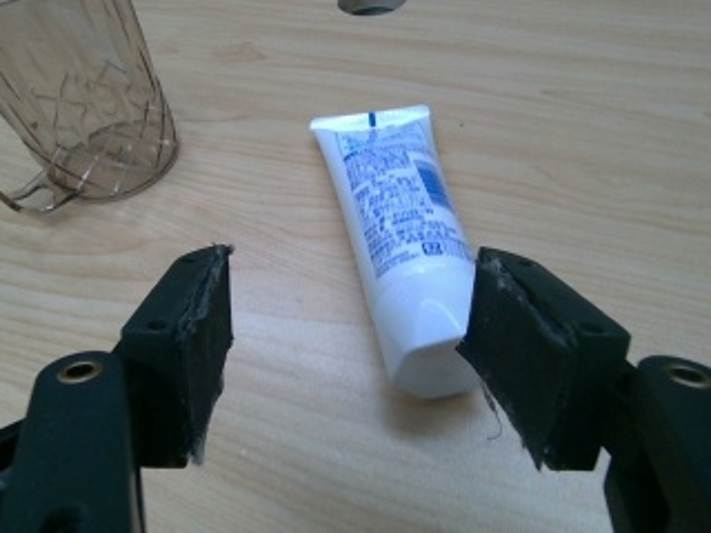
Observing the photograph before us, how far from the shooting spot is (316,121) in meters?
0.249

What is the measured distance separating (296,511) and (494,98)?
0.228m

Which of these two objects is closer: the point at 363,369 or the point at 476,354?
the point at 476,354

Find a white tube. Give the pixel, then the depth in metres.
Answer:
(398, 247), 0.163 metres

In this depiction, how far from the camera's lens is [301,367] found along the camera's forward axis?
17.9 centimetres

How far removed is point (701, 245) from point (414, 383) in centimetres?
13.7

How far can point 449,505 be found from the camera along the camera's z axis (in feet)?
0.495

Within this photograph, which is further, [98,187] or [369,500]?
[98,187]

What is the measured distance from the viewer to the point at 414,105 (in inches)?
10.70

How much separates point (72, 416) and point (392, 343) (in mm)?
104

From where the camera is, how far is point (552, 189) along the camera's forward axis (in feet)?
0.746

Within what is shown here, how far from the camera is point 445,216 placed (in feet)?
0.576

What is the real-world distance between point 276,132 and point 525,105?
13.4 centimetres

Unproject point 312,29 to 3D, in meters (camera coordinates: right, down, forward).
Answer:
(-0.030, -0.164, 0.331)

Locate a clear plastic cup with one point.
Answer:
[69, 101]

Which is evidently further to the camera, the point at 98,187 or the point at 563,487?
the point at 98,187

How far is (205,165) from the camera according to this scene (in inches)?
9.87

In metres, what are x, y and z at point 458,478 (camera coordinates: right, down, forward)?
(0.032, 0.067, 0.155)

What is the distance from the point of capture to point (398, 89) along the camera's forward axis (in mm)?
282
